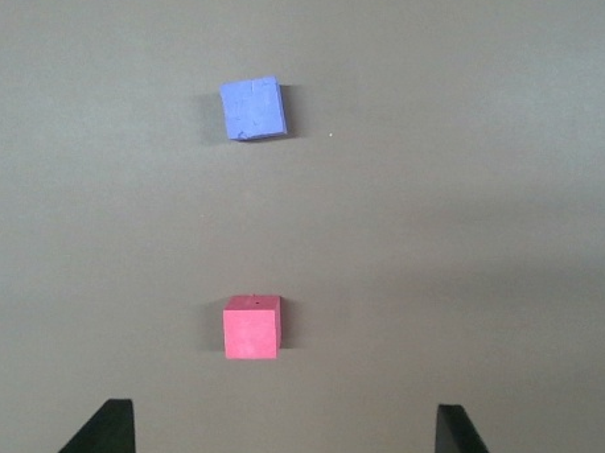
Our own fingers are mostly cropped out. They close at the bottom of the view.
Input: How far ahead along the tool axis is the pinkish-red cube at pixel (251, 328) from the TCP? I need it in centimeters. Round it. Answer in a sentence.
Output: To be level with the pinkish-red cube at pixel (251, 328), the gripper must still advance 43 cm.
Input: If the gripper moves 20 cm in the direction it points, is it still short of the purple-blue cube at pixel (251, 111), or not?
Output: yes
Input: Need to align with the purple-blue cube at pixel (251, 111): what's my horizontal and vertical correction? I need it in centimeters. Round it. Answer in a sentence.
Output: The lateral and vertical move bringing the gripper in line with the purple-blue cube at pixel (251, 111) is 6 cm to the left and 16 cm up.
